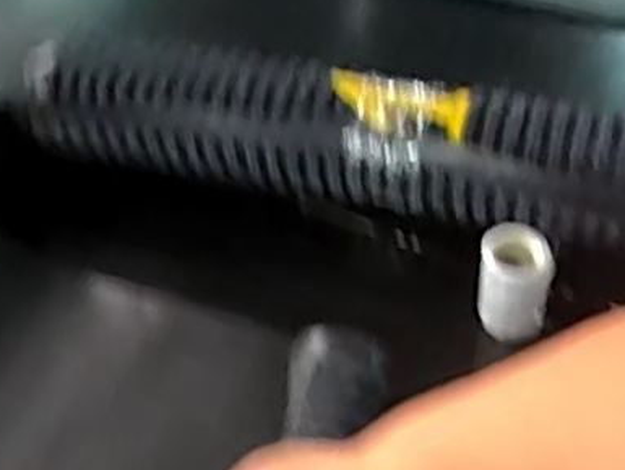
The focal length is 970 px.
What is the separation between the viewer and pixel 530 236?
644 mm

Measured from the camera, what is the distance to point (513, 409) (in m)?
0.439

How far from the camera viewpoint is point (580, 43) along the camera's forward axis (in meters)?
0.916

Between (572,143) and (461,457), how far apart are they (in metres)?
0.311

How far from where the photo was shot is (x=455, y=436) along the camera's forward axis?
449mm

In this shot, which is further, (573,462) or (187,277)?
(187,277)

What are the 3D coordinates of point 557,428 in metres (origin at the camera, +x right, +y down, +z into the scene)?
(0.109, 0.086, 0.427)

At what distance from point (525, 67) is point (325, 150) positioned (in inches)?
13.89

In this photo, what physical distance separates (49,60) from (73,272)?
0.172 m

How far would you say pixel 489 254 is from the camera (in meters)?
0.636

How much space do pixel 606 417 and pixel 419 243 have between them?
324 mm

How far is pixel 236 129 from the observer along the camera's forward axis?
73.1 cm

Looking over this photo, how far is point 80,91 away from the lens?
0.756 meters

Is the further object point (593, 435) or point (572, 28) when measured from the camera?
point (572, 28)

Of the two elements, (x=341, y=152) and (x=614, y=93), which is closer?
(x=341, y=152)

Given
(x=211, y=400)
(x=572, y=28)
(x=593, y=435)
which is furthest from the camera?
(x=572, y=28)

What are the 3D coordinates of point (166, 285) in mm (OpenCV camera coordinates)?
(-107, 37, 720)

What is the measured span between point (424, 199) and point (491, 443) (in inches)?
11.65

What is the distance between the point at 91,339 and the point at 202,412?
103mm

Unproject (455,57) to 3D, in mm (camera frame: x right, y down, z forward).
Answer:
(151, -187, 1026)

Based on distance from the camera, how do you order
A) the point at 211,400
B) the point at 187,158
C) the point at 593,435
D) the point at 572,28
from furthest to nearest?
the point at 572,28
the point at 187,158
the point at 211,400
the point at 593,435

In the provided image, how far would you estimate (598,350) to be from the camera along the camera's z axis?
43.3 centimetres

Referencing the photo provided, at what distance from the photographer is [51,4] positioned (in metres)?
1.198
